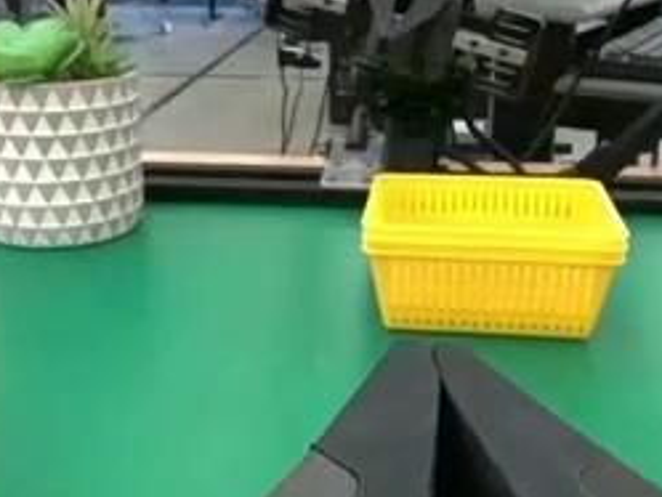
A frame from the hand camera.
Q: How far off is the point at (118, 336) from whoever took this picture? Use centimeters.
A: 53.1
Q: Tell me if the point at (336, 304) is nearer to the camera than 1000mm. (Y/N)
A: Y
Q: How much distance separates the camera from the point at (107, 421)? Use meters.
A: 0.441
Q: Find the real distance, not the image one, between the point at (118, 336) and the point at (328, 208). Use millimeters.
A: 278
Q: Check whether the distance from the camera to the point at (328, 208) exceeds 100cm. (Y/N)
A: N
